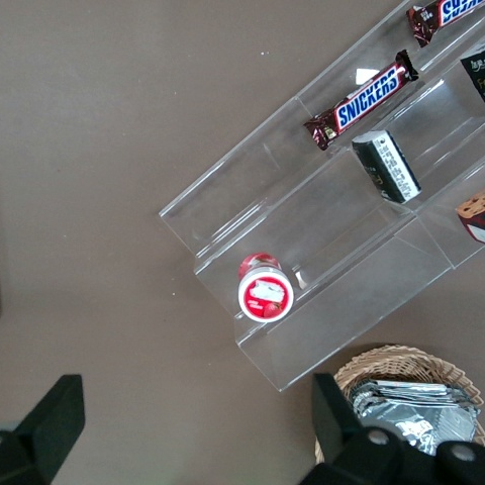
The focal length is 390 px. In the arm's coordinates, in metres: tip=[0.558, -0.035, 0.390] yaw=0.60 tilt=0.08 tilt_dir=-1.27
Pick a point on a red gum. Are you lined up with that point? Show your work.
Red gum: pixel (264, 293)
Spot straight below the gripper: (224, 222)
Offset right in the image ≈ 0.042 m
Offset up in the image ≈ -0.045 m
Image right, in the arm's axes = (cos(yaw), sin(yaw)) = (cos(0.60), sin(0.60)) = (0.825, 0.565)
Image up, in the arm's axes = (-sin(yaw), cos(yaw)) = (-0.565, 0.825)
Move = offset right · image right + offset up · image up = 0.042 · (0.825, 0.565) + (-0.045) · (-0.565, 0.825) = (0.060, -0.013) m
Goal = tip + move = (0.558, -0.035) + (0.060, -0.013) = (0.618, -0.048) m
Distance to move = √(0.060² + (-0.013)²) = 0.061 m
Lined up (within 0.02 m)? 0.061 ≥ 0.02, so no
